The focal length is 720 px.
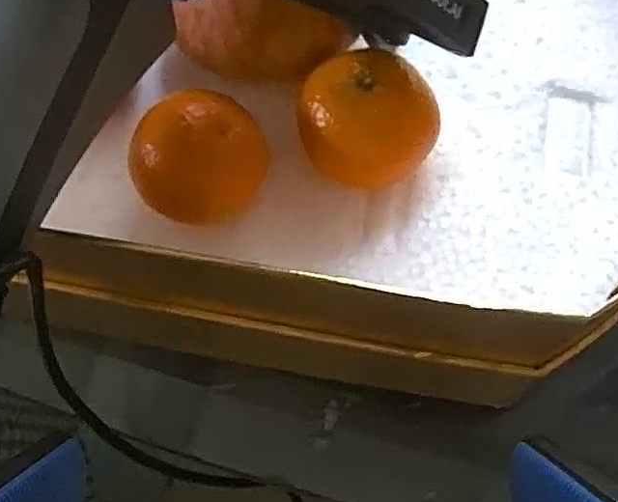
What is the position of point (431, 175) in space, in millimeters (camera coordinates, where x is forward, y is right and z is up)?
(256, 44, 27)

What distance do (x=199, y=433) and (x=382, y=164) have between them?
0.11 m

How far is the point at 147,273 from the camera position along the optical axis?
0.19 metres

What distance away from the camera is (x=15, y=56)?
0.477ft

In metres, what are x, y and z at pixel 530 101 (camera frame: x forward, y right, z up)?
(0.266, 0.085, 0.058)

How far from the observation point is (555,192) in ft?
0.82

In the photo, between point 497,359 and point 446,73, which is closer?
point 497,359

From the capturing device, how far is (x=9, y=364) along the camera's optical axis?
26.2 centimetres

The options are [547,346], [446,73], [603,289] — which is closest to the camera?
[547,346]

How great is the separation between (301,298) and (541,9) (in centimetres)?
18.0

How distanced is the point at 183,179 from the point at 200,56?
5.2cm

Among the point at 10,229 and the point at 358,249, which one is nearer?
the point at 10,229

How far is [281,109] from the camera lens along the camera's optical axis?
25.9cm

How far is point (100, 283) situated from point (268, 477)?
0.292ft

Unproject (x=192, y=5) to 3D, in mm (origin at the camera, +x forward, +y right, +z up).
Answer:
(234, -39, 84)

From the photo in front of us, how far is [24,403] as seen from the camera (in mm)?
261

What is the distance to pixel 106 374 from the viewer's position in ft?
0.83

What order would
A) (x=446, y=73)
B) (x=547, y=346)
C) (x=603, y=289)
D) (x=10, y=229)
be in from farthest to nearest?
(x=446, y=73), (x=603, y=289), (x=547, y=346), (x=10, y=229)

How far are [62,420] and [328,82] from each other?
157mm

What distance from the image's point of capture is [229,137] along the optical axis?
0.23 meters

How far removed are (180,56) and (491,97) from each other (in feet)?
0.39

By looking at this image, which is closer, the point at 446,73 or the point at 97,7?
the point at 97,7

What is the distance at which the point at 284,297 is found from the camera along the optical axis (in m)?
0.19
